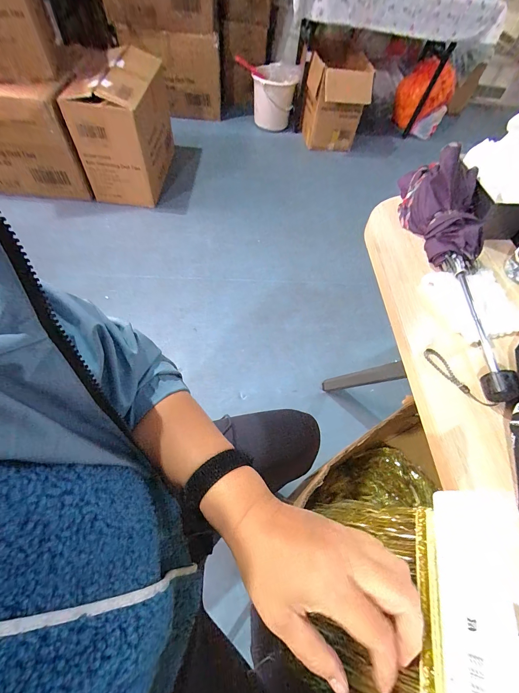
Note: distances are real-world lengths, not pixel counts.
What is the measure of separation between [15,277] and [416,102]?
289.7 cm

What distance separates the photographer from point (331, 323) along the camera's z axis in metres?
1.383

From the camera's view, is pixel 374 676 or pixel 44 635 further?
pixel 374 676

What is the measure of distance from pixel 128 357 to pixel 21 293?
133 mm

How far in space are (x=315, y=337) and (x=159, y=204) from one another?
1.220m

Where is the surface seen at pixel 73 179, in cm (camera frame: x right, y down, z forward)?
(-116.8, -103.9, 192.7)

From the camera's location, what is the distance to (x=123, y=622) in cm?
16.3

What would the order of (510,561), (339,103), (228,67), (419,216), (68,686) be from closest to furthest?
(68,686) → (510,561) → (419,216) → (339,103) → (228,67)

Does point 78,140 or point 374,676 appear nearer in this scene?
point 374,676

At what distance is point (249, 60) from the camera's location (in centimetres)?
216.3

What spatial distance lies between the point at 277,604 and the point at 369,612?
2.37 inches

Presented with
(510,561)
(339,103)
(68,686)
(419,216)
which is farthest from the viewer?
(339,103)

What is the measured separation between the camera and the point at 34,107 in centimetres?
154.5

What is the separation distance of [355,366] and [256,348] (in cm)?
42.5

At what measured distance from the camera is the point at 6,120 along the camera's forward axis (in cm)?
162.0

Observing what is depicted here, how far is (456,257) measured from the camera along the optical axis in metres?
0.486

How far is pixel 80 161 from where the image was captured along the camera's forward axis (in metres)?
1.827

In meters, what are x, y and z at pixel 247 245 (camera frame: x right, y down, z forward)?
(-0.064, -0.558, 1.700)

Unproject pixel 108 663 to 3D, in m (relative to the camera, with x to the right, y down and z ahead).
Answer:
(-0.083, 0.175, 0.150)

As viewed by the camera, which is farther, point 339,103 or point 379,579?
point 339,103

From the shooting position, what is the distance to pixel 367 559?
0.643 feet

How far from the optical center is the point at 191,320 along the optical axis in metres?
1.367

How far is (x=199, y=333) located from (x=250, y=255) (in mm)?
593
